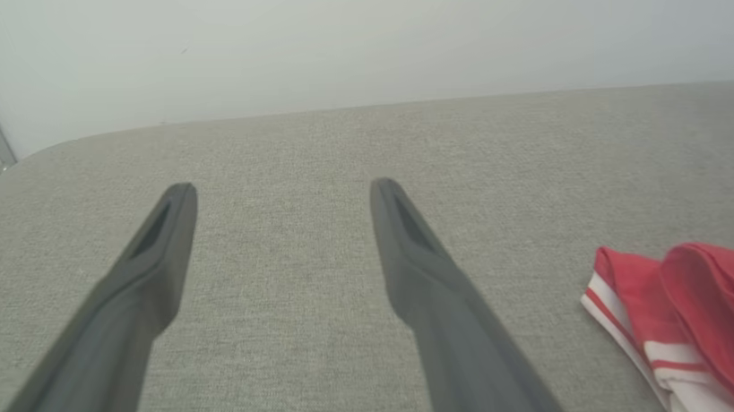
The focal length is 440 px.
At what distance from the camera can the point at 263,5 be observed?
576 millimetres

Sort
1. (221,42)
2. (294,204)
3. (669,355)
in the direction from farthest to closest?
(221,42) > (294,204) > (669,355)

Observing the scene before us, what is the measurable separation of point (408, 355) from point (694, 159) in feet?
0.917

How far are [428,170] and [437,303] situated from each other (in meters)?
0.285

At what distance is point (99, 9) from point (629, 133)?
663 millimetres

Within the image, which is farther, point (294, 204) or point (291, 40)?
point (291, 40)

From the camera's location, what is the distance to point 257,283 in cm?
26.5

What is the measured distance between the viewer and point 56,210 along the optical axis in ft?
1.129

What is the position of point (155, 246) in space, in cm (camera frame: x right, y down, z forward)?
(-4.0, 0.8, 8.0)

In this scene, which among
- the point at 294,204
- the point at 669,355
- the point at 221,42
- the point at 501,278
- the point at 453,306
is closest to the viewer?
the point at 453,306

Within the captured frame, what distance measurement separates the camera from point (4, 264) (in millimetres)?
291

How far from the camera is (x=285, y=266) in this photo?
0.904ft

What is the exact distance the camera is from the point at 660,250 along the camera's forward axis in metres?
0.278

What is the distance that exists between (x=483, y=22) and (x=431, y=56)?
0.082 metres

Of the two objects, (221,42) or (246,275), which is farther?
(221,42)

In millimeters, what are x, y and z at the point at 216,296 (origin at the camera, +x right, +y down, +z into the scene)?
(-89, 54, 258)

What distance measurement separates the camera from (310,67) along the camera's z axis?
0.633 m

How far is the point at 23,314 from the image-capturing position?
0.250 m

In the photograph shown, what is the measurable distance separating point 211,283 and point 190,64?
0.471 m

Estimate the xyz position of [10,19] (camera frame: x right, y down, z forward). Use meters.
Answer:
(-0.525, -0.274, 0.553)

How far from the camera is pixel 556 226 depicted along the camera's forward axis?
0.298 meters

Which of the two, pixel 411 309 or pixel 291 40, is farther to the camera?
pixel 291 40

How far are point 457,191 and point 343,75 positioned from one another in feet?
1.228
